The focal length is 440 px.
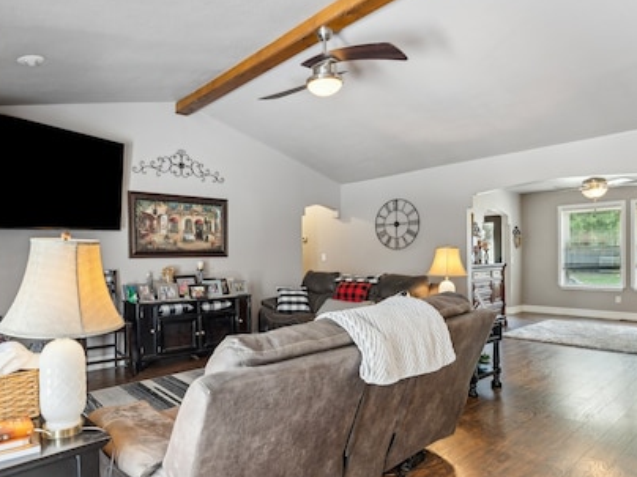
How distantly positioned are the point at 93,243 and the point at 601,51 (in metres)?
4.03

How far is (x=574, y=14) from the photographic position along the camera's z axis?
3422mm

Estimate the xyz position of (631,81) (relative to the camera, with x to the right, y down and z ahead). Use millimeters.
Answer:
(2601, -1319, 4281)

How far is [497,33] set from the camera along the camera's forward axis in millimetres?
3667

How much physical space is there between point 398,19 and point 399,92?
45.5 inches

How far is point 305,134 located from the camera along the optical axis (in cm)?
591

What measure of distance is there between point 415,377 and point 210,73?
137 inches

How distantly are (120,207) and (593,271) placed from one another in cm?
839

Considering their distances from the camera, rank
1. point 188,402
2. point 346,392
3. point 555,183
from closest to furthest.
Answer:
point 188,402 < point 346,392 < point 555,183

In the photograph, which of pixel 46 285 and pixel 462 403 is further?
pixel 462 403

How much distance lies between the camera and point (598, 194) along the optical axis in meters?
6.23

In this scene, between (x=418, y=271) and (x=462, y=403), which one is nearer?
(x=462, y=403)

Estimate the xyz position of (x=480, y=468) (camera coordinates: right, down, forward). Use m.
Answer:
(0.92, 1.35, 2.67)

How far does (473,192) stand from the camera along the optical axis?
6.32 m

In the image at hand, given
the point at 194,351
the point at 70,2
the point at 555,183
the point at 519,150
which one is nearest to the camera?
the point at 70,2

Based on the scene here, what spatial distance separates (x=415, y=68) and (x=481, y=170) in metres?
2.47

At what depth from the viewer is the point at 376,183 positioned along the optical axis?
731cm

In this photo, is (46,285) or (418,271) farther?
(418,271)

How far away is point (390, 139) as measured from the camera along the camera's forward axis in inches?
231

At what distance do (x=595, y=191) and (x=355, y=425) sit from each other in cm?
547

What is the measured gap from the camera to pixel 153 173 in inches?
200

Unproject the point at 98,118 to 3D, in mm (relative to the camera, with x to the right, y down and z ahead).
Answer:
(-2441, -1320, 4636)

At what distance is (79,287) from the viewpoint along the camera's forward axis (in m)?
1.43
